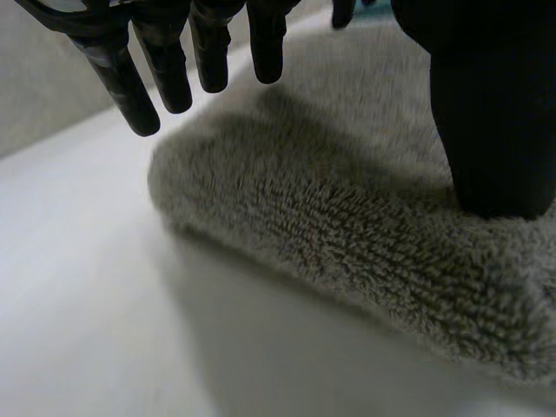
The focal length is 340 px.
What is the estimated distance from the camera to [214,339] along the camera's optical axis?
19.8cm

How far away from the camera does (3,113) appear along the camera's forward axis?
21.14 inches

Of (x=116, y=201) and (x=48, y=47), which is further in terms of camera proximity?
(x=48, y=47)

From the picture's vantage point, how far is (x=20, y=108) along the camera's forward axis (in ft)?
1.795

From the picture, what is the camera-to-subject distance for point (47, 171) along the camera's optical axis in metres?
0.405

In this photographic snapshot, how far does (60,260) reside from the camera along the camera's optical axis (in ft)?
0.869

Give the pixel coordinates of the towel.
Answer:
(348, 218)

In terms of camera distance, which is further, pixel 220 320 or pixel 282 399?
pixel 220 320

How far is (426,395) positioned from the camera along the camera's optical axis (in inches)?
6.55

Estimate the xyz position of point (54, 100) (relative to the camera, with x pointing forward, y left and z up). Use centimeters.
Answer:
(56.9, 37.8, 18.7)

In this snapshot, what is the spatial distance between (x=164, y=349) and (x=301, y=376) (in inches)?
3.17

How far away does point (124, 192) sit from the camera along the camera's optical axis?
0.323 m

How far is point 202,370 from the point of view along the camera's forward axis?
0.185 metres

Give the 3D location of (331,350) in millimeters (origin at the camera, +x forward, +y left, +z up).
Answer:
(186, -29, -76)

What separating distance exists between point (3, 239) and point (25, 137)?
13.84 inches

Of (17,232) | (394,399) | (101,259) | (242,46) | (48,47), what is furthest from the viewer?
(242,46)

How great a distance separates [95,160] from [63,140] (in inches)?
7.05

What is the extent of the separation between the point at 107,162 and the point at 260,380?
309 mm
